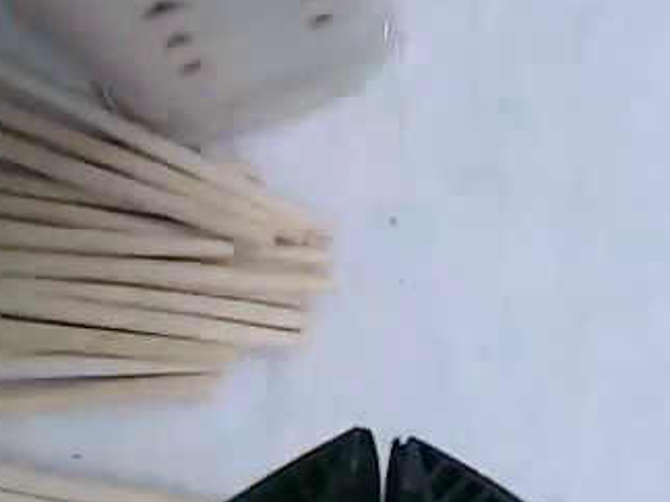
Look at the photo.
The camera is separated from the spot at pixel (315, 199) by 23.0 centimeters.
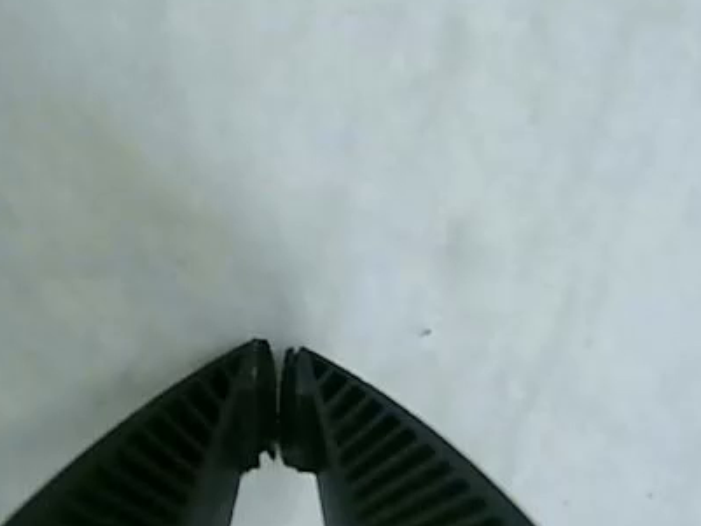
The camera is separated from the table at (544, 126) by 13.5 centimeters.
